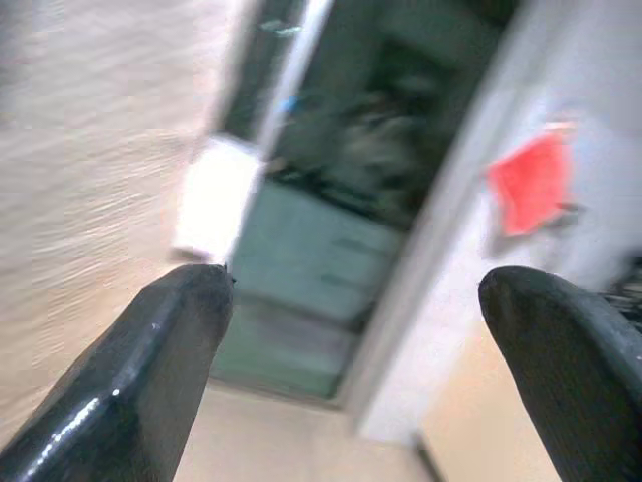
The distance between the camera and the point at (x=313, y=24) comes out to 990 millimeters.
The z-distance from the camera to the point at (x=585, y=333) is 67 millimeters.
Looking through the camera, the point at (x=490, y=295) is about 96 millimeters away.
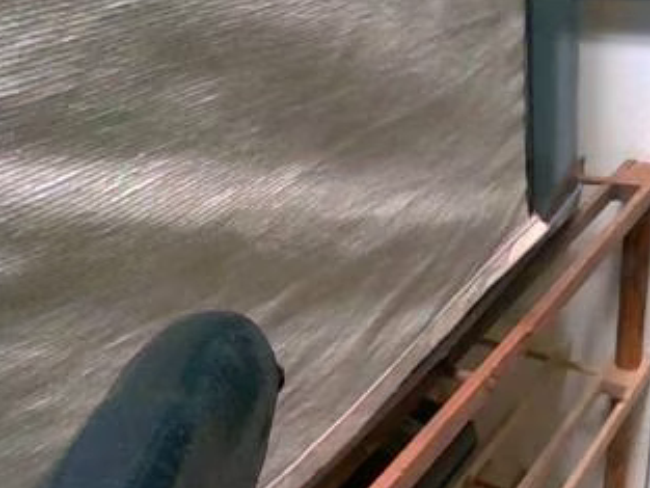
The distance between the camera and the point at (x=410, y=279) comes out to 347 millimeters.
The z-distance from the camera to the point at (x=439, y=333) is 377 millimeters.
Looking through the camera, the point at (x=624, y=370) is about 656 millimeters away.
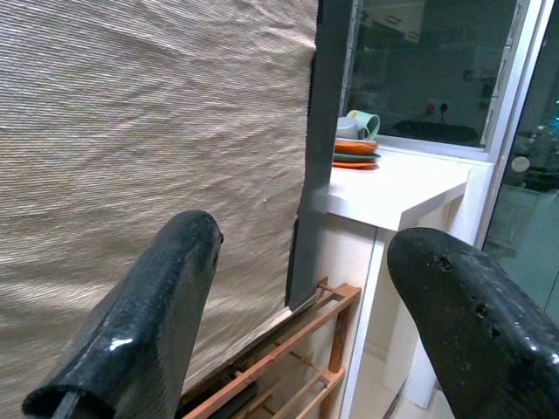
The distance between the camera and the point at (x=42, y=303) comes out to 222 millimeters.
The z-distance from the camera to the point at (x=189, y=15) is 253 millimeters.
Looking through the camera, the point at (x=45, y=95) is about 200 millimeters away.
